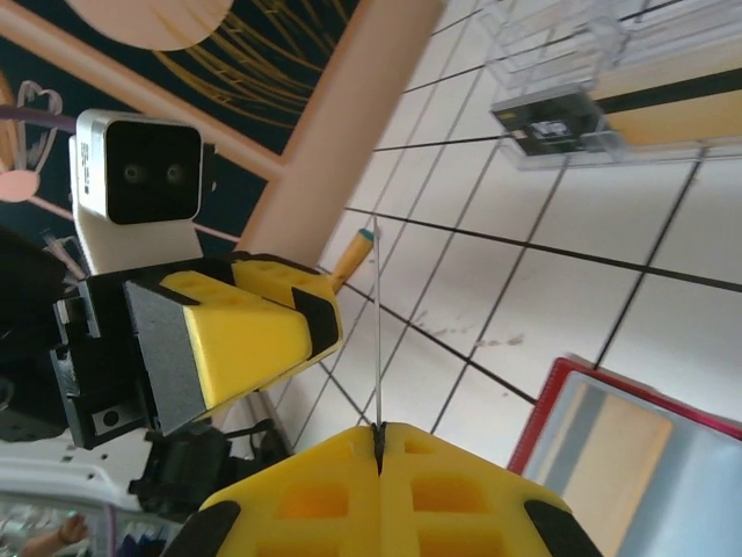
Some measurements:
(1) Please report the left/right offset of the red cover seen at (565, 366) from the gripper. Measure in centimetres. Format: JSON Positive means left.
Solution: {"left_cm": -11.5}
(2) Suppose you drive the end effector forward by 7 cm. Would you still come up short of the red cover? Format: JSON
Solution: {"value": true}
